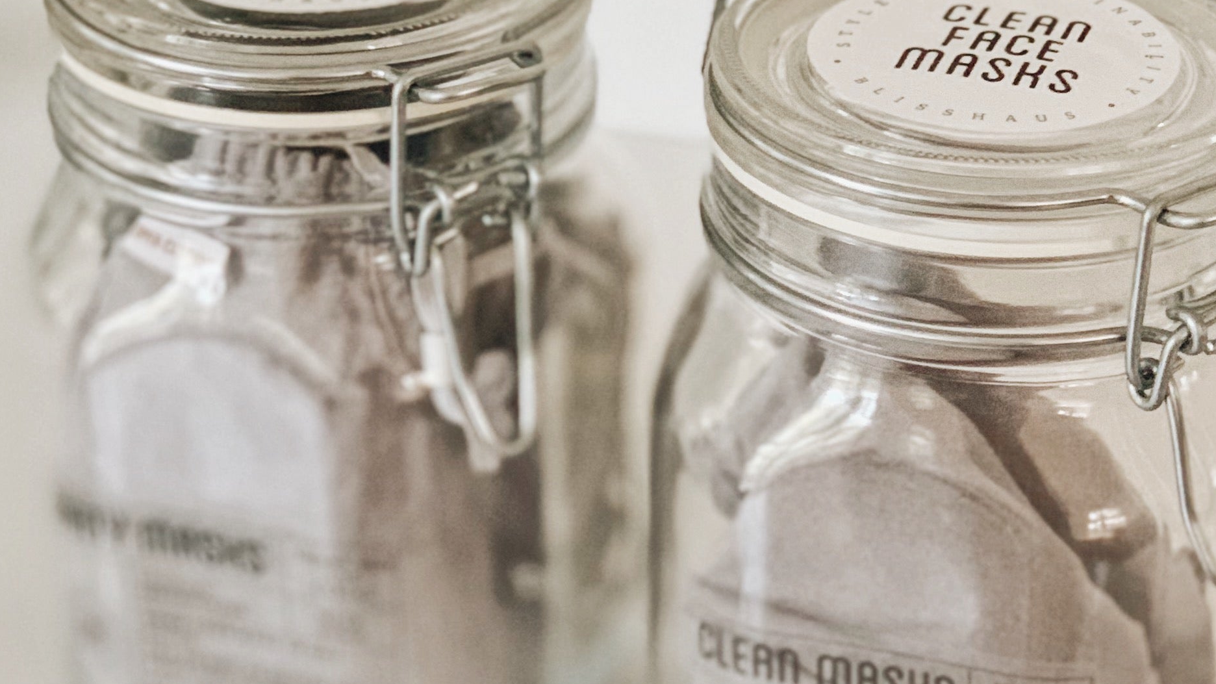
Tell me the distance between the glass jar lid near (985, 84) and the jar neck near (973, 288).
A: 17 millimetres
B: 25 millimetres
C: 58 millimetres
D: 38 millimetres
D
Camera distance of the metal wire clasp near (1209, 332)?
A: 349 millimetres
B: 621 millimetres
C: 196 millimetres
B
What distance is there between the glass jar near (967, 443) and the metal wire clasp near (1209, 332)?
A: 45 millimetres
B: 22 millimetres
C: 65 millimetres
D: 32 millimetres
A
